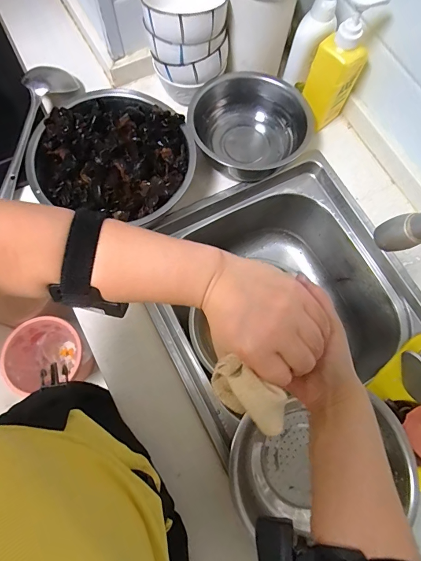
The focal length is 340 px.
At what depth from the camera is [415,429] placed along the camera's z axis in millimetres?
498

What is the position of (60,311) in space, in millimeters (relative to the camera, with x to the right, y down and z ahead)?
(-453, 95, 1043)

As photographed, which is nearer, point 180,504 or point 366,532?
point 366,532

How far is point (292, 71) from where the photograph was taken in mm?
610

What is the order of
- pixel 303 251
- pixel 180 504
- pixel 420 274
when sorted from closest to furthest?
1. pixel 180 504
2. pixel 420 274
3. pixel 303 251

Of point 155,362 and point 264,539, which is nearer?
point 264,539

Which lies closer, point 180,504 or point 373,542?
point 373,542

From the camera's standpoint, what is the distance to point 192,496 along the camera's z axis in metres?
0.460

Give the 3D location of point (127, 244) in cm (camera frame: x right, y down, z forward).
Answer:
(-6.2, -2.7, 25.7)

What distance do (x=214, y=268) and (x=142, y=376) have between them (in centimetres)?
29.9

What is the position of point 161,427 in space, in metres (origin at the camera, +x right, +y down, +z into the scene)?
(-0.071, 0.212, 0.496)

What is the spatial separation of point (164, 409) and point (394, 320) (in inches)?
15.55

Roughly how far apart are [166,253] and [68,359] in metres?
1.080

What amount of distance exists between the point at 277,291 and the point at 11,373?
1000 millimetres

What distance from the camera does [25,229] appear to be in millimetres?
233

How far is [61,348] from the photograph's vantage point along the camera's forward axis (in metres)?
1.191

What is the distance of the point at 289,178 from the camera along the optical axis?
624 mm

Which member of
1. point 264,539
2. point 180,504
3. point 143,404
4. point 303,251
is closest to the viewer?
point 264,539

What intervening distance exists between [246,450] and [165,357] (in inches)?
6.73

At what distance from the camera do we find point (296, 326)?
25.1 cm

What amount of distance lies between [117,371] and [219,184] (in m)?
0.353

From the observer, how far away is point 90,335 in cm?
50.2

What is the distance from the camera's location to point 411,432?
1.635 feet
